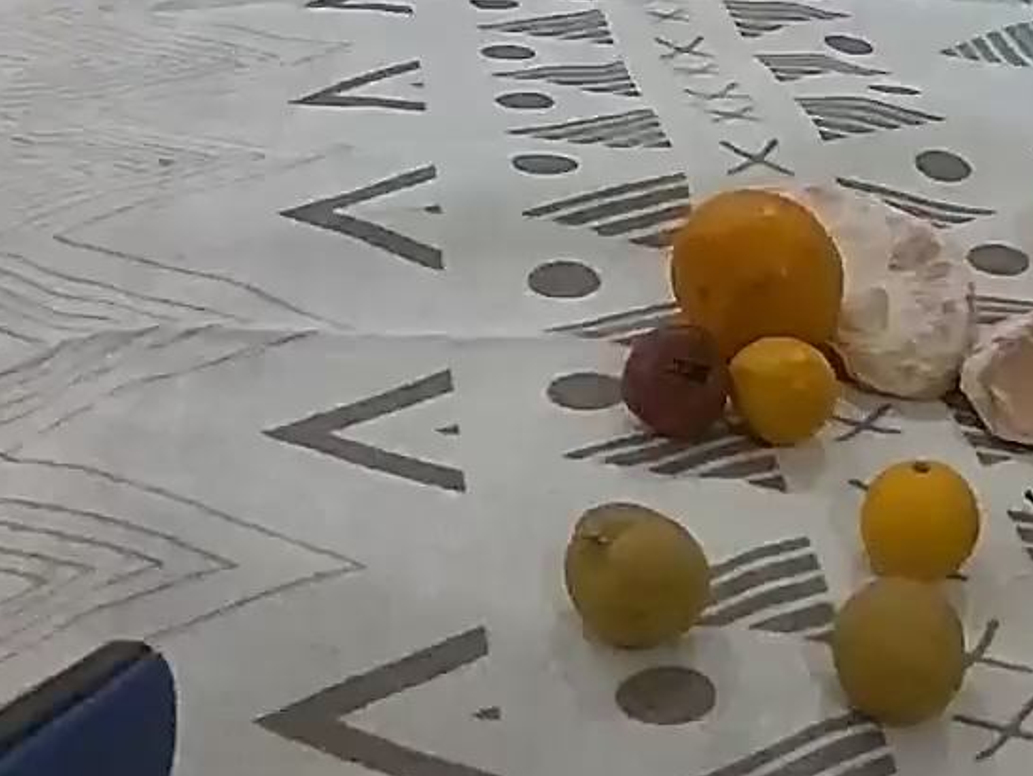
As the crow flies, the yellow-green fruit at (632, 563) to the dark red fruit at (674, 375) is 6.5cm.
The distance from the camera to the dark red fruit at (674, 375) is 31.5cm.
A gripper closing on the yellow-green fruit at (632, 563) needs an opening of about 2.7cm.
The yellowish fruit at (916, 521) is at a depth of 28.3cm.
